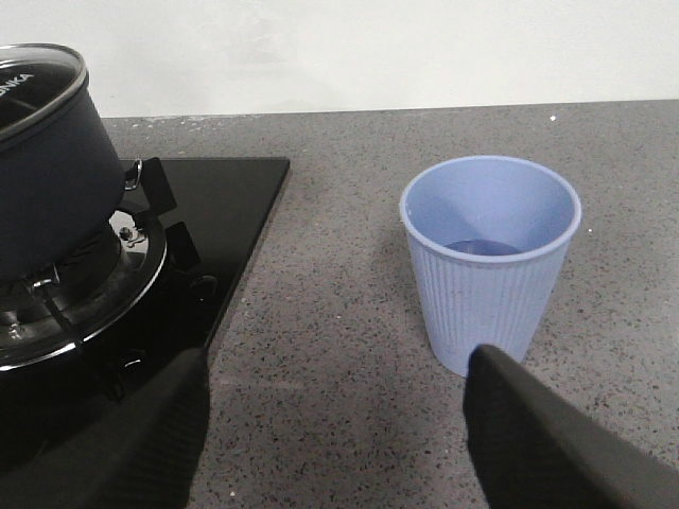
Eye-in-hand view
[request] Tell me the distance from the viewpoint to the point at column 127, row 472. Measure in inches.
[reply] 2.9
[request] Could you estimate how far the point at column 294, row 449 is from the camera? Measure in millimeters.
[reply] 278
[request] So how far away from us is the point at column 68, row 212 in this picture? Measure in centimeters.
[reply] 30.7
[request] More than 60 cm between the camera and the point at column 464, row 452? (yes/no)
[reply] no
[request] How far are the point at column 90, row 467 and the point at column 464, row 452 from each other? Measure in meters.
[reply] 0.231
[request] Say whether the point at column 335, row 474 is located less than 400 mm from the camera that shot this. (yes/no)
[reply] yes
